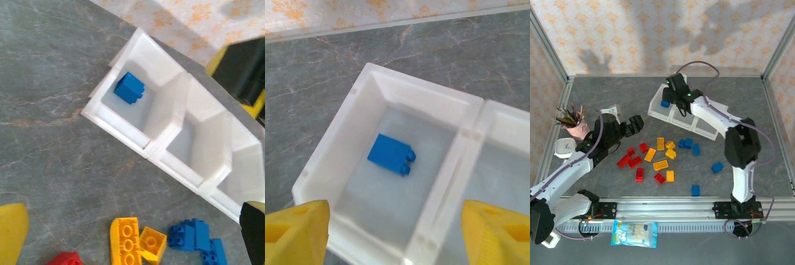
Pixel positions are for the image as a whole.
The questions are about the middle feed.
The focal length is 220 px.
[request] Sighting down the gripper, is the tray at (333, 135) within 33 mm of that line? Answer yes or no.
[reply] No
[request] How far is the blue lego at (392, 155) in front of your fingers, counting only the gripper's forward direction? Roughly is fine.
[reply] Around 127 mm
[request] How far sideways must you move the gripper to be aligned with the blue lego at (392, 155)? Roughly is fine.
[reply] Left: 4 mm
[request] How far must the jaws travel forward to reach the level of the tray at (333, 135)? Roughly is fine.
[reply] Around 113 mm
